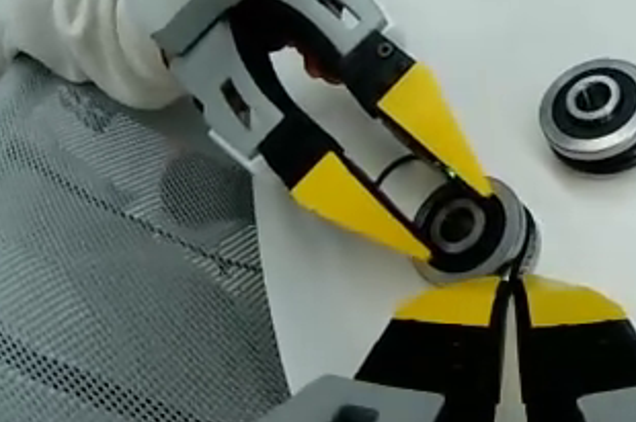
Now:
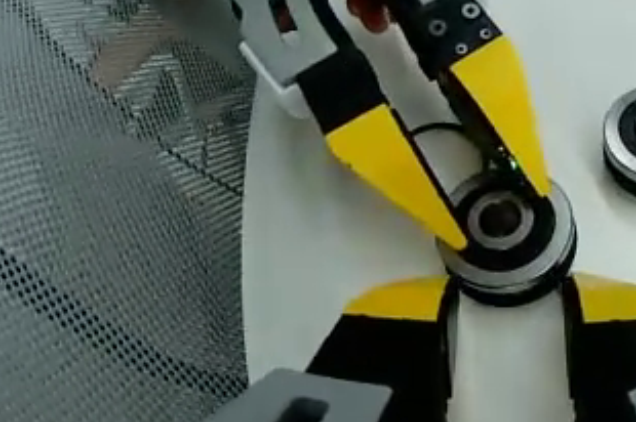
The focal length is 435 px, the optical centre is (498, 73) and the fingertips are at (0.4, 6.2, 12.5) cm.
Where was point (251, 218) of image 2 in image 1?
[271, 282]
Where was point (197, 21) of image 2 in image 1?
[182, 125]
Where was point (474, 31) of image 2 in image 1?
[392, 66]
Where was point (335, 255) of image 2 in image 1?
[342, 292]
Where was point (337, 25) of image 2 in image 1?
[282, 94]
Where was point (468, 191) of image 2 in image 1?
[429, 207]
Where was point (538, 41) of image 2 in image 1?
[475, 54]
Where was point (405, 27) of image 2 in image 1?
[340, 79]
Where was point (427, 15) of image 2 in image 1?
[349, 64]
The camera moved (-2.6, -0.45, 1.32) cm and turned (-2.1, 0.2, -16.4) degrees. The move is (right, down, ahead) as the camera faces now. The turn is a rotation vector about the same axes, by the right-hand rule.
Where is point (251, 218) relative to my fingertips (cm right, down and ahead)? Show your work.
In image 1: (271, 282)
Lens distortion: too large to triangulate
Estimated depth ≈ 15.9 cm
Right of the camera ≈ -10.7 cm
Down from the camera ≈ 6.3 cm
Offset = (right, down, depth) − fingertips = (-10.7, 6.3, 15.9) − (0.4, 6.2, 12.5) = (-11.1, 0.1, 3.4) cm
If I closed now, would that point be between the fingertips? no
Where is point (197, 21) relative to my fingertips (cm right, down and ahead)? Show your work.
In image 1: (182, 125)
Lens distortion: too large to triangulate
Estimated depth ≈ 22.7 cm
Right of the camera ≈ -19.0 cm
Down from the camera ≈ -3.3 cm
Offset = (right, down, depth) − fingertips = (-19.0, -3.3, 22.7) − (0.4, 6.2, 12.5) = (-19.4, -9.5, 10.2) cm
If I closed now, would that point be between the fingertips? no
